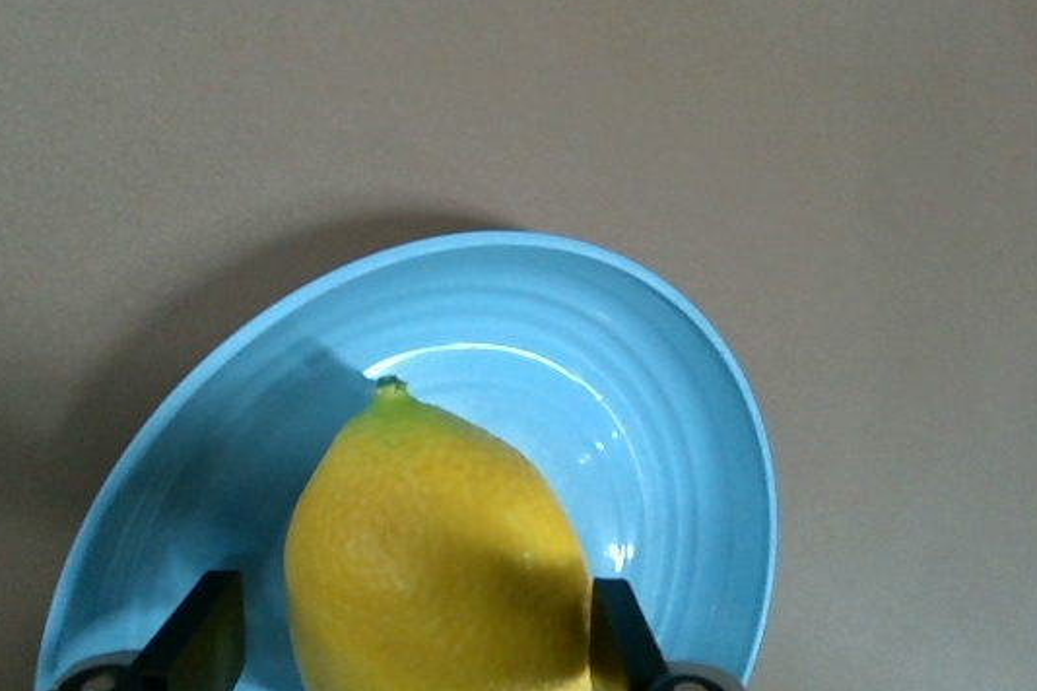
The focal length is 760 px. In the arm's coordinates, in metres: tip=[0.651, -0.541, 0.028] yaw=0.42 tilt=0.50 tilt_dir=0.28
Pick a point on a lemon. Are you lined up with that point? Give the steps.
Lemon: at (437, 577)
Where the gripper would land: (415, 626)
Gap right in the image ≈ -0.005 m (as if seen from straight overhead; perspective puts the point's pixel right of the landing spot)
Gap up in the image ≈ 0.022 m
Image right, in the arm's axes = (cos(yaw), sin(yaw)) = (cos(0.42), sin(0.42)) = (0.913, 0.408)
Image up, in the arm's axes = (-sin(yaw), cos(yaw)) = (-0.408, 0.913)
Move = gap right * image right + gap up * image up = -0.005 * (0.913, 0.408) + 0.022 * (-0.408, 0.913) = (-0.014, 0.018) m
Goal = tip + move = (0.651, -0.541) + (-0.014, 0.018) = (0.637, -0.523) m
Distance to move = sqrt((-0.014)^2 + 0.018^2) = 0.023 m
Lined up (within 0.02 m)? 0.023 >= 0.02, so no
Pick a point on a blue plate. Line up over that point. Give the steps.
Blue plate: at (544, 338)
Where the gripper would land: (415, 626)
Gap right in the image ≈ 0.049 m
Gap up in the image ≈ 0.057 m
Image right, in the arm's axes = (cos(yaw), sin(yaw)) = (cos(0.42), sin(0.42)) = (0.913, 0.408)
Image up, in the arm's axes = (-sin(yaw), cos(yaw)) = (-0.408, 0.913)
Move = gap right * image right + gap up * image up = 0.049 * (0.913, 0.408) + 0.057 * (-0.408, 0.913) = (0.021, 0.072) m
Goal = tip + move = (0.651, -0.541) + (0.021, 0.072) = (0.672, -0.469) m
Distance to move = sqrt(0.021^2 + 0.072^2) = 0.075 m
Lined up before the move (within 0.02 m)? 0.075 >= 0.02, so no
